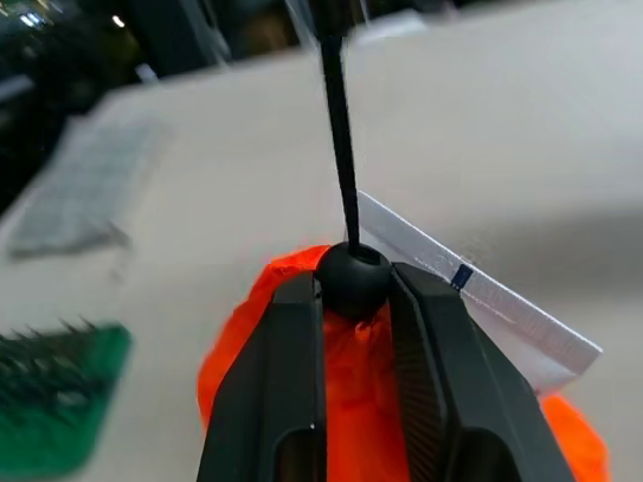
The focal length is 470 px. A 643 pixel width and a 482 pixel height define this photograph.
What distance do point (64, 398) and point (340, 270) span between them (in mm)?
270

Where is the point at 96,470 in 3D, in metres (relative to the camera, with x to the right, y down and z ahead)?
(-0.128, 0.131, 0.258)

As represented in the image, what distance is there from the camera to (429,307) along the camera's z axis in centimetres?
7.8

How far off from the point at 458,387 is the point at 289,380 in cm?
2.3

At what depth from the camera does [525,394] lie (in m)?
0.07

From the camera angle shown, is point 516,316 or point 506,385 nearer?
point 506,385

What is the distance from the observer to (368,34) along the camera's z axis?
635mm

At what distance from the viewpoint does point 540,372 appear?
0.11 m

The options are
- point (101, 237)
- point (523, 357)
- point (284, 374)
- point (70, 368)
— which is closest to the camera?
point (284, 374)

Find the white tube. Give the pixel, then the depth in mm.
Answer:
[487,300], 113 mm

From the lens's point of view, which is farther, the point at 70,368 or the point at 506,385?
the point at 70,368

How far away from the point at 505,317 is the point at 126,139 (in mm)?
537

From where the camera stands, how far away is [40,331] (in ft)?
1.15

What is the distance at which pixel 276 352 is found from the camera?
2.73 inches

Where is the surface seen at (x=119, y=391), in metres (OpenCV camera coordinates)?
(-0.130, 0.097, 0.294)

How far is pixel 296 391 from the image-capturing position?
6.4 centimetres

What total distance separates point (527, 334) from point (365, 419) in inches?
1.74

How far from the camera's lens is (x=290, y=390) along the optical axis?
0.06 metres
